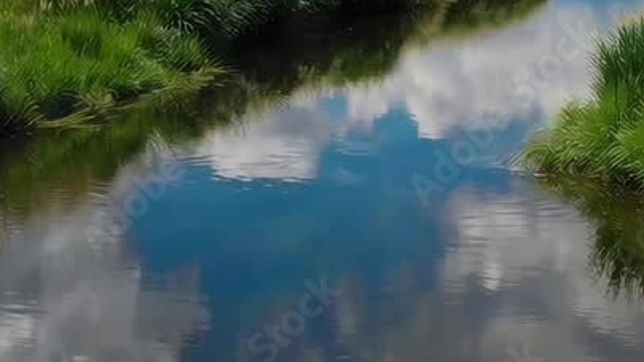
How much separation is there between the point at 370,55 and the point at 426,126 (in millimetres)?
5861

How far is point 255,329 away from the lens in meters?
7.62

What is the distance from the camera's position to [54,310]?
25.9 ft

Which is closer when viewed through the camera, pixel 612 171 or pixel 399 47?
pixel 612 171

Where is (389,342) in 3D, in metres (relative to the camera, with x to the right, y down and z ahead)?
(0.44, 1.04, 7.46)

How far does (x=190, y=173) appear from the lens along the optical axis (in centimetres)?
1176

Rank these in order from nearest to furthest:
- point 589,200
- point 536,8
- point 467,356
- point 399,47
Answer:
point 467,356 < point 589,200 < point 399,47 < point 536,8

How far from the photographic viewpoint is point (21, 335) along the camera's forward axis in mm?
7431

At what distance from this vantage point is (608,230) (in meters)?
9.99

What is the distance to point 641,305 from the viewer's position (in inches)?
326

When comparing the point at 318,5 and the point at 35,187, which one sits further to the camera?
the point at 318,5

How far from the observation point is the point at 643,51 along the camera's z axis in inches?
476

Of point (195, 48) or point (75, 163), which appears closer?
point (75, 163)

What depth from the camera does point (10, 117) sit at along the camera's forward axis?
13.0 meters

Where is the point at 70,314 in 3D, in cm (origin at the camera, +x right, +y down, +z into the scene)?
(-170, 90, 779)

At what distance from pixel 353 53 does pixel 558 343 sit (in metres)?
12.8

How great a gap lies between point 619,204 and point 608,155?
0.76m

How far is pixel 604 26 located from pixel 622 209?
12217mm

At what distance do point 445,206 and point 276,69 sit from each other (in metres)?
8.10

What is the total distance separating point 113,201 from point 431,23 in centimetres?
1446

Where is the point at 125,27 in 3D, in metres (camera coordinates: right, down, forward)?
(-2.89, -2.25, 16.48)

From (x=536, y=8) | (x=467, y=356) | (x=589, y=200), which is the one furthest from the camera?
(x=536, y=8)

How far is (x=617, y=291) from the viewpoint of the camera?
8.57 metres
